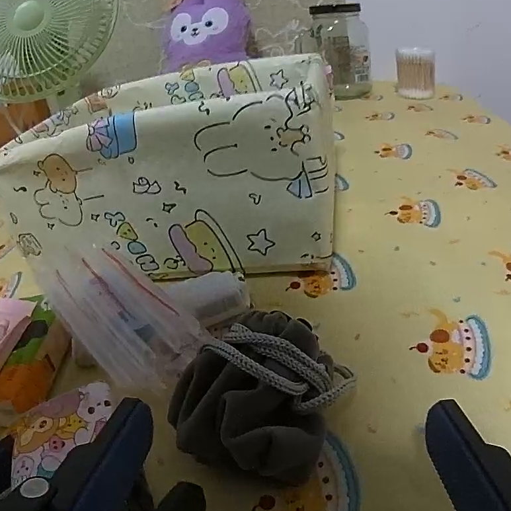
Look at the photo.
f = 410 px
**A person faces the camera. To push the green desk fan toward the dark grey drawstring pouch, which way should they slide it, their left or right?**
Left.

**If the arm on the image's right takes whichever of the two is further right, which does it take, the green desk fan or the dark grey drawstring pouch?**
The dark grey drawstring pouch.

**Suppose you skip the dark grey drawstring pouch except when it is farther from the camera than the green desk fan. Do you skip the dark grey drawstring pouch?**
Yes.

**If the robot collected items in top-down order as shown in the photo, which of the green desk fan or the dark grey drawstring pouch would be collected earlier?**
The green desk fan.

